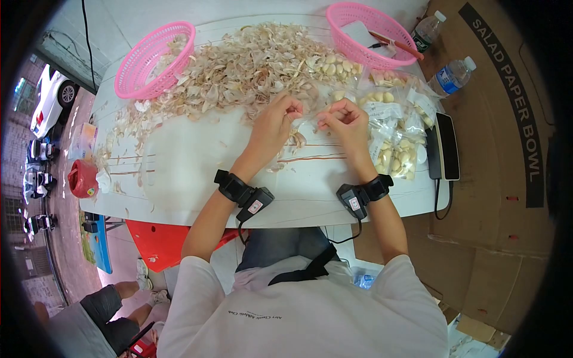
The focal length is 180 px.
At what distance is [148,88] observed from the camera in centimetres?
29.1

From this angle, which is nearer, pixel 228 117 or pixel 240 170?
pixel 240 170

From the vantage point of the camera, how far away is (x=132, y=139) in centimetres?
35.1

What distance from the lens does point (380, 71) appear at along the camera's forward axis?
339 mm

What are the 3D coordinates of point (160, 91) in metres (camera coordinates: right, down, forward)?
(-0.287, -0.206, 0.324)

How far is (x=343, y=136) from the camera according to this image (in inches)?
10.61

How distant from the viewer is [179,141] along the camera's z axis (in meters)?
0.347

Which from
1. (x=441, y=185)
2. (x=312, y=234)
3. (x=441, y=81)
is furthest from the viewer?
(x=312, y=234)

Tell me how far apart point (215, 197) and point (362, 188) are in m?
0.254

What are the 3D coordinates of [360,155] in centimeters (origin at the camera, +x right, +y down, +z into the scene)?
(12.7, -3.8, 27.5)

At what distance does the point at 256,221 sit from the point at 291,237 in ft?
0.537

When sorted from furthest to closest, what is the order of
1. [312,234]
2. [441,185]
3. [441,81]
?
[312,234] → [441,185] → [441,81]

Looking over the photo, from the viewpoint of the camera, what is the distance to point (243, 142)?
1.135ft

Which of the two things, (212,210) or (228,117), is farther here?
(228,117)

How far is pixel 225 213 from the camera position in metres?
0.305

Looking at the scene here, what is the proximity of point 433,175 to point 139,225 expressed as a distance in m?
0.976

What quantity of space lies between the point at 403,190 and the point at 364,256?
31.98 inches

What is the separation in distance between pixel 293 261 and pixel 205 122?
1.300 feet

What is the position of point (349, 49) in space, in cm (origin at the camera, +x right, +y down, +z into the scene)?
(15.7, -30.0, 32.5)

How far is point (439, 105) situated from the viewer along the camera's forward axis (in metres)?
0.302

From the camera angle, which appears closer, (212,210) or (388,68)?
(212,210)

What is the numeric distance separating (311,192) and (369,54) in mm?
332

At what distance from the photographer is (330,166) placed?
352 mm
